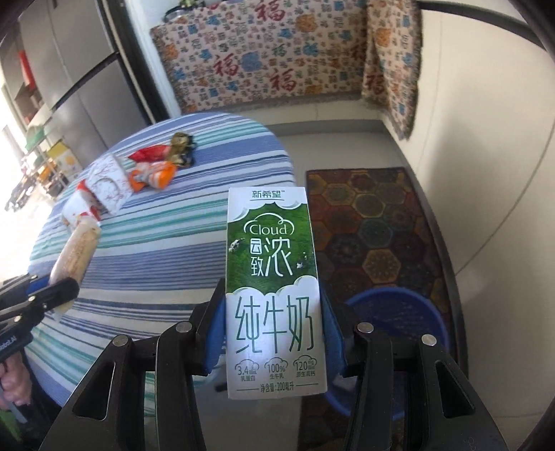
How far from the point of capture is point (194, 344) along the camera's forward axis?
0.072 metres

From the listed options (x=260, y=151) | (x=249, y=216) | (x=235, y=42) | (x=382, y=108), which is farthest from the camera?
(x=382, y=108)

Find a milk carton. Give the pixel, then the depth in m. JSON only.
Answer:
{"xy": [275, 296], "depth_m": 0.106}

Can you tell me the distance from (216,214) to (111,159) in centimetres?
20.8

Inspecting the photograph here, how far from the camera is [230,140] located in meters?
0.367

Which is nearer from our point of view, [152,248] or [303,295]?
[303,295]

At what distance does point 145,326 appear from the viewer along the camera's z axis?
0.570ft

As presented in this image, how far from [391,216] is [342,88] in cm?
63.6

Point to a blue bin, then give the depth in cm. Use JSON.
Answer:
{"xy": [418, 314], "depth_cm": 35.8}

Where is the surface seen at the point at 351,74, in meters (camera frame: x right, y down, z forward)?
(0.345, -0.693, 0.802)

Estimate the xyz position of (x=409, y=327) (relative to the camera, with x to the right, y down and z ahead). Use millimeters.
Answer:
(304, 230, 398)

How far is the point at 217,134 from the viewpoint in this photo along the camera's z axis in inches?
15.50

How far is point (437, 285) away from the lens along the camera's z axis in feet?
1.862

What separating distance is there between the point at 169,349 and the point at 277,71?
1.060 meters

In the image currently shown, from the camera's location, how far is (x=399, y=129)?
743 millimetres

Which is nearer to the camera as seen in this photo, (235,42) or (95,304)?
(95,304)

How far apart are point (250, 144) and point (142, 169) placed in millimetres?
183

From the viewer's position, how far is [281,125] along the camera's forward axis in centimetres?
108.6

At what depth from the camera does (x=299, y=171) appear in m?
0.963
